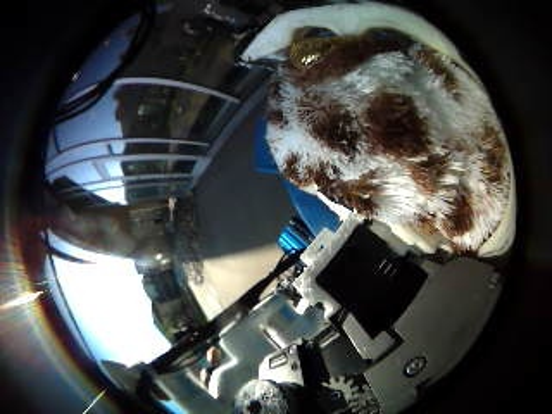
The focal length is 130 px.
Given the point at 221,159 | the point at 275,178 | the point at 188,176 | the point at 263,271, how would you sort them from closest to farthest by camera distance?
the point at 275,178
the point at 263,271
the point at 221,159
the point at 188,176

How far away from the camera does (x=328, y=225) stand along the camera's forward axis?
16.37 inches

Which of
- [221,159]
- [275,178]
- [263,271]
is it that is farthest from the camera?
[221,159]

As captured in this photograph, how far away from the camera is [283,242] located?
24.24 inches

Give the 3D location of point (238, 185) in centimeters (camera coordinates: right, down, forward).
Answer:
(-57.1, -28.7, 201.1)

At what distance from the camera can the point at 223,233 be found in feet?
8.452

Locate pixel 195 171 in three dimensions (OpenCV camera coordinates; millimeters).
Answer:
(-1959, -792, 2884)

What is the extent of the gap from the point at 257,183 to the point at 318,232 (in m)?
1.375

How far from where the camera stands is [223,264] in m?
2.832

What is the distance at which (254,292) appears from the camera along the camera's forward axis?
256mm

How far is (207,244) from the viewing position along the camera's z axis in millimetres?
3374

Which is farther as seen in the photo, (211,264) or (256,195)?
(211,264)

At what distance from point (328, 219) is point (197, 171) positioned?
335.9 cm

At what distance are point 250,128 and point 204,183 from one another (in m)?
2.054

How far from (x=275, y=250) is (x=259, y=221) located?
44.4 centimetres

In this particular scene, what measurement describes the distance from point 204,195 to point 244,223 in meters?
1.772

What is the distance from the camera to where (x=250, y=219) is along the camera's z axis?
1904 mm

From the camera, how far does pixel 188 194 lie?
4041 millimetres

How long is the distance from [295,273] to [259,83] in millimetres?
1939

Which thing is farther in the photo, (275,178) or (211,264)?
(211,264)

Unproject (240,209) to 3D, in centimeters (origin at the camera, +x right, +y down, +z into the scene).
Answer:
(-55.2, 9.4, 205.3)

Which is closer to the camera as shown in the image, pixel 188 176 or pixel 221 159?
pixel 221 159

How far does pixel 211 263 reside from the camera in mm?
3455
